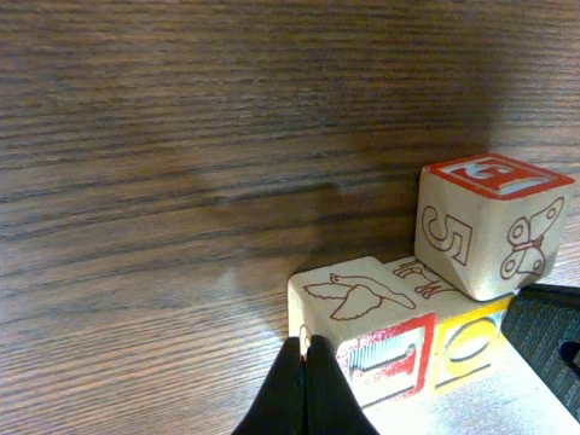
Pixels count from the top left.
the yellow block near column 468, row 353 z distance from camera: 113 mm
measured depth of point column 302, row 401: 71 mm
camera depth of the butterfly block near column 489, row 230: 97 mm
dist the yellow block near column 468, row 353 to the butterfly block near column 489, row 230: 40 mm
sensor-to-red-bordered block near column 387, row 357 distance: 99 mm
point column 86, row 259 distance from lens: 93 mm
